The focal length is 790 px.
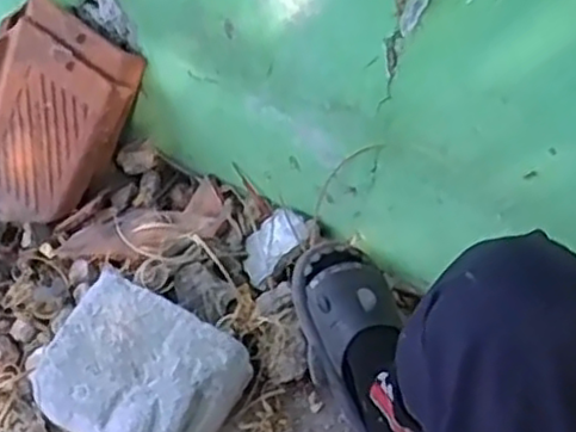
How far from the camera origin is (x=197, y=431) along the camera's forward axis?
0.97 meters

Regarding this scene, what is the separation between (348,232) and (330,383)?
8.43 inches

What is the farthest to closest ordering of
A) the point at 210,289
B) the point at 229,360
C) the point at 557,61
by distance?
the point at 210,289
the point at 229,360
the point at 557,61

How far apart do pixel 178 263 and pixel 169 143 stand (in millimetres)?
211

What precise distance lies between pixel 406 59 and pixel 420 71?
1.8 cm

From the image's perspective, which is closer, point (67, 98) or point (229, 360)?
point (229, 360)

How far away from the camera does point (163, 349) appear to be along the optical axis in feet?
3.21

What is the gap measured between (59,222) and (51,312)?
171 mm

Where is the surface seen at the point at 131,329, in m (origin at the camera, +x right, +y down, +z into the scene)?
(-0.202, 0.147, 0.991)

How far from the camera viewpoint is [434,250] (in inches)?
39.98

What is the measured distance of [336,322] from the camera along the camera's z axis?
0.99 metres

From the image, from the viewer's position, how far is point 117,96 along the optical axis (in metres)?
1.09

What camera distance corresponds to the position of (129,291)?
102.8cm

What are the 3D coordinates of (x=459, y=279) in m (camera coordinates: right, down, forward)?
(0.108, 0.043, 0.512)

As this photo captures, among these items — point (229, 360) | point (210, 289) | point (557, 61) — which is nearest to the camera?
point (557, 61)

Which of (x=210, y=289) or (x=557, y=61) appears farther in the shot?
(x=210, y=289)

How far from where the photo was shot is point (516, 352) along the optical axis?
473 millimetres

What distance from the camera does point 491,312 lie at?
1.594 ft

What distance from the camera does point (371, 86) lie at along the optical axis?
865 millimetres

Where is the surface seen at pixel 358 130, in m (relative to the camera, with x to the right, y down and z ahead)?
(0.077, -0.093, 0.928)

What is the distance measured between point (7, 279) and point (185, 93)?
0.36 m

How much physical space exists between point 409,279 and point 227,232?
10.44 inches

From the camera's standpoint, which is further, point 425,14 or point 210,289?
point 210,289
